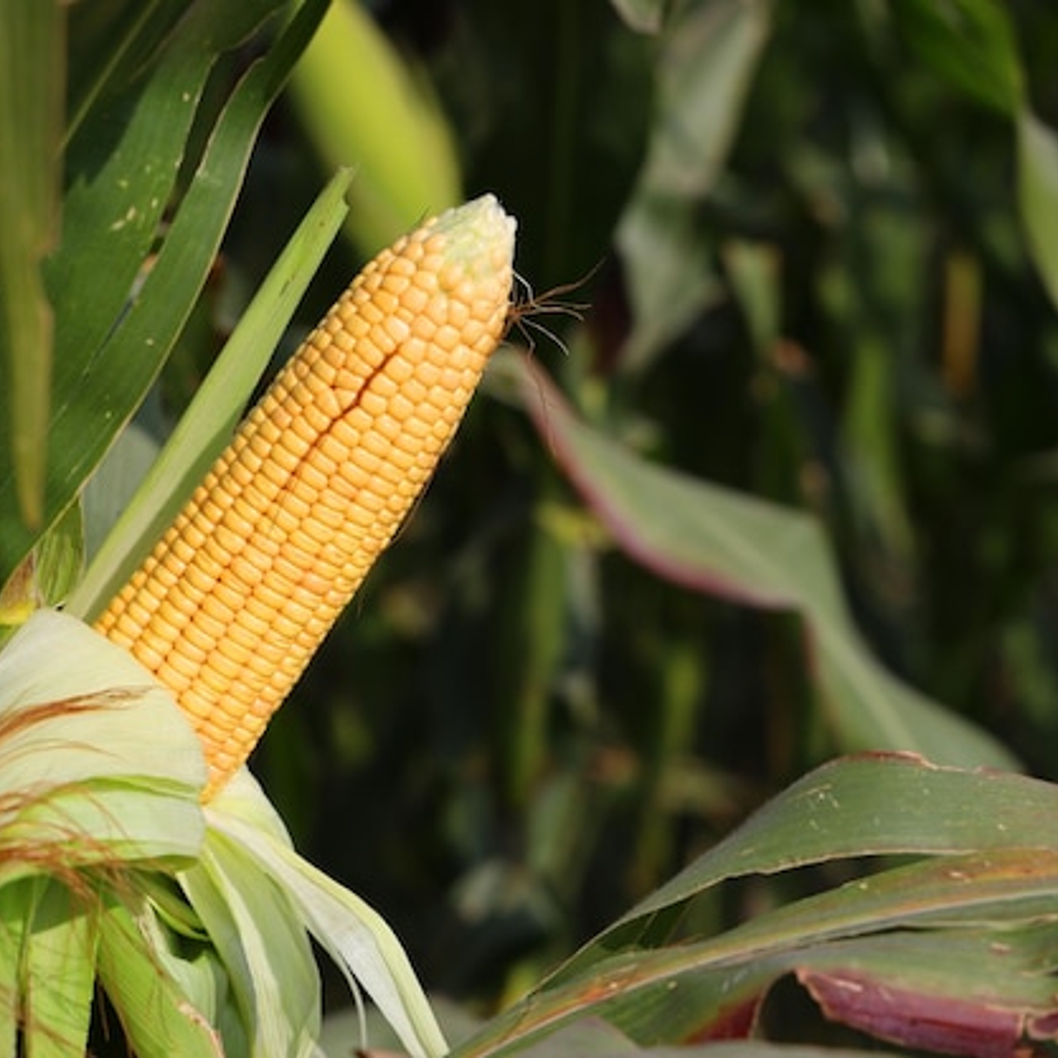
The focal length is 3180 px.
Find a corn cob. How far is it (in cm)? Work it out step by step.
Position in the image: (318, 480)
Endpoints: (181, 704), (496, 201)
Size in the image = √((496 - 181)² + (704 - 201)²) = 593 px
Actual size ≈ 15.0 cm
Depth = focal length × actual size / size in the image = 3180 × 15.0 / 593 = 80.4 cm
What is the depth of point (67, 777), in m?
0.76
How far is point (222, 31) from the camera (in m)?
0.79
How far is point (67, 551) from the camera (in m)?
0.83
